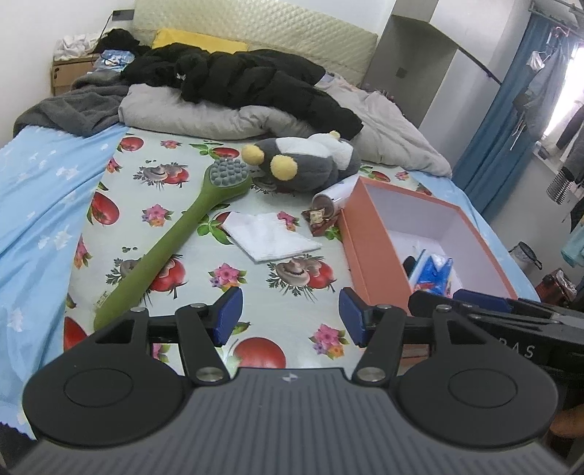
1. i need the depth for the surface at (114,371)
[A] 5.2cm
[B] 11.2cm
A
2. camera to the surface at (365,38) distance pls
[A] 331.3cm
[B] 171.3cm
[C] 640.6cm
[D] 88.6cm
B
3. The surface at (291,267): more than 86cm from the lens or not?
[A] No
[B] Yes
A
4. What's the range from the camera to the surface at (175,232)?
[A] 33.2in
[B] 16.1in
B
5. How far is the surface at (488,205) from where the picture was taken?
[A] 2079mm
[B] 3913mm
A
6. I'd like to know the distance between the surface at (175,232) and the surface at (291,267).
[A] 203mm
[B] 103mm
A
